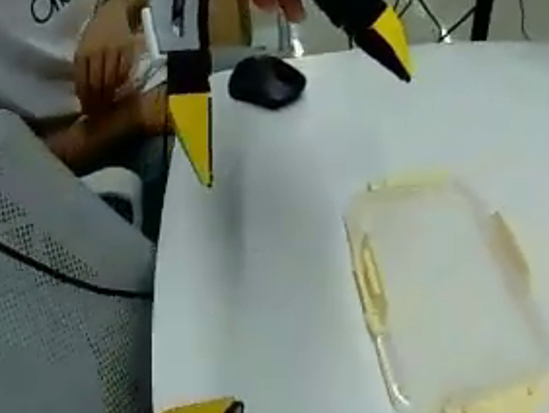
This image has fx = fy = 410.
**Question:** Is it the point at x=316, y=184 or the point at x=102, y=336 that's closer to the camera? Return JSON.
**Answer:** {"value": "point at x=102, y=336"}

**Question:** Can you tell how far the point at x=67, y=150 is from the camera (cm)? Roughly is fine. Return JSON.
**Answer:** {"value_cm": 56}

**Question:** Give me the depth of the point at x=448, y=392. Report lengths in cm. Roughly is fine. Return JSON.
**Answer:** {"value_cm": 20}

**Question:** Tell me the distance from the viewpoint to the point at x=296, y=390. Report lengths in cm. Roughly is fine. Return JSON.
**Answer:** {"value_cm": 23}

**Question:** If you measured from the camera, would the point at x=250, y=234 or the point at x=526, y=293 be closer? Return JSON.
**Answer:** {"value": "point at x=526, y=293"}

**Question:** Give the 3D distance separating the point at x=102, y=336 and the point at x=67, y=150. Report lengths in cm. Roughly is fine. Return JSON.
**Answer:** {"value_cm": 38}

**Question:** How far is it from the point at x=316, y=184 over to the point at x=250, y=234 (cm)? Roughly is fine. Return JSON.
**Answer:** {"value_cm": 7}

**Question:** I'd like to know the distance between the point at x=296, y=390 and the point at x=526, y=293. Report lengths in cm. Roughly is fine. Return JSON.
**Answer:** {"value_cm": 17}

